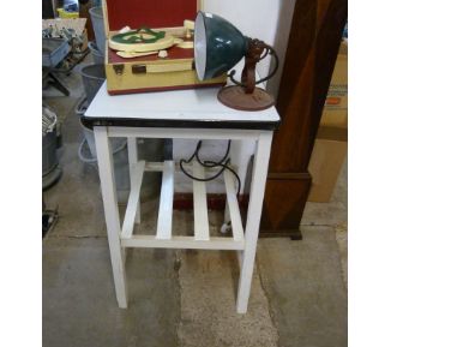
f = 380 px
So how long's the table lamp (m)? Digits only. 0.35
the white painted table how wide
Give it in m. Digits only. 0.59
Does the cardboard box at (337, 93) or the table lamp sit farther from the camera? cardboard box
